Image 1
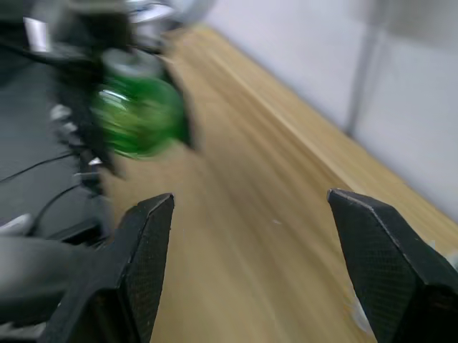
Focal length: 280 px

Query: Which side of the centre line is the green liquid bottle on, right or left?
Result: left
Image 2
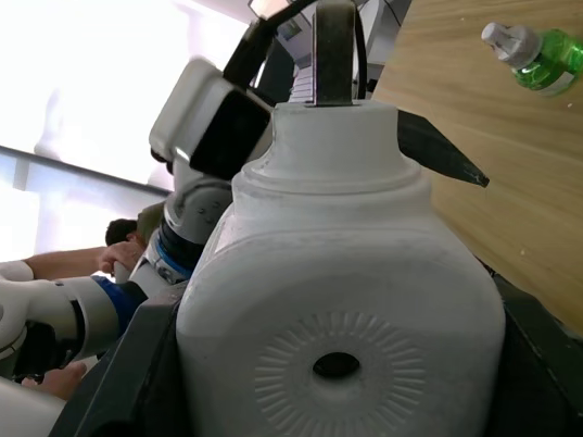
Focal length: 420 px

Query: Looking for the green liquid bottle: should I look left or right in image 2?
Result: right
